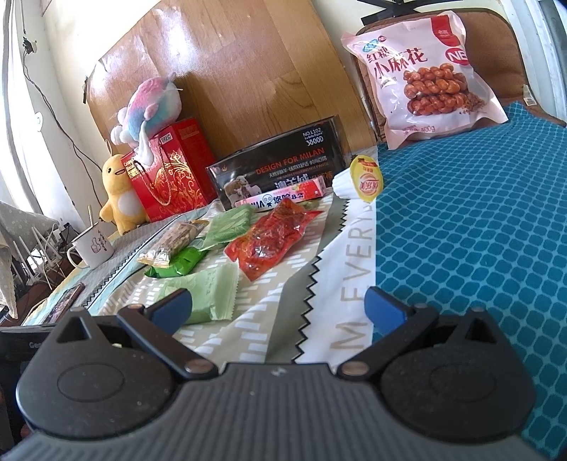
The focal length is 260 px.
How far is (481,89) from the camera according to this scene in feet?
0.89

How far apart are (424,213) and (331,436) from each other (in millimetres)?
199

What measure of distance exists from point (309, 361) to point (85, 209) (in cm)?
95.1

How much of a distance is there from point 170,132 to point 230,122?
138 millimetres

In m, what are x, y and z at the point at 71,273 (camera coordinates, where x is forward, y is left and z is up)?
(0.566, 0.573, -0.129)

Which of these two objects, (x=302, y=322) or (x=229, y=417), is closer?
(x=229, y=417)

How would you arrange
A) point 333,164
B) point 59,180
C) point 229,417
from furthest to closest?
point 59,180, point 333,164, point 229,417

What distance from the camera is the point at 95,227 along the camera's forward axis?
50.6 cm

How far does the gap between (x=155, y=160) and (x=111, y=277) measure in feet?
0.95

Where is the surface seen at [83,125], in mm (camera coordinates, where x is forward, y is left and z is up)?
(706, 691, 364)

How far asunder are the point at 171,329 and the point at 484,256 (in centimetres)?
17.8

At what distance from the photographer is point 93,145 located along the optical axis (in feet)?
2.42

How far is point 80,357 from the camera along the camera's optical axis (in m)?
0.05

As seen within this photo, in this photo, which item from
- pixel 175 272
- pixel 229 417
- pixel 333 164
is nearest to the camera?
pixel 229 417

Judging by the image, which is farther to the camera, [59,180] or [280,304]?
[59,180]

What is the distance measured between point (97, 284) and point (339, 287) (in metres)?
0.39

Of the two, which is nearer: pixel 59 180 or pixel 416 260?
pixel 416 260

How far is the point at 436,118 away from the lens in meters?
0.31

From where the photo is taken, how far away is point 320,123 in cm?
30.9

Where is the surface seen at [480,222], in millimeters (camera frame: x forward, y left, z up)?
(150, -147, 4)

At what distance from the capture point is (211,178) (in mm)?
396

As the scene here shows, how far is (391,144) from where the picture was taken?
0.37 m

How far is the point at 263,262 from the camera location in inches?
9.11
